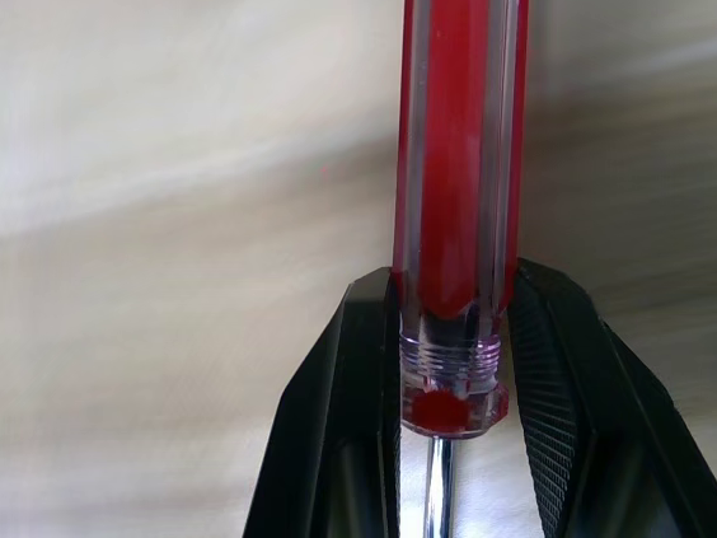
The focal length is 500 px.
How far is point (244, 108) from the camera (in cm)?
12.6
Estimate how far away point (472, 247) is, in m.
0.087
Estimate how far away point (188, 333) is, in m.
0.125
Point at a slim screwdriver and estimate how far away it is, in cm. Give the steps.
Position in the image: (458, 144)
Edges: (394, 242), (517, 247)
Size in the image = √((517 − 394)² + (247 − 242)²) = 123 px
True size ≈ 2.3 cm
Depth = focal length × true size / size in the image = 500 × 2.3 / 123 = 9.3 cm
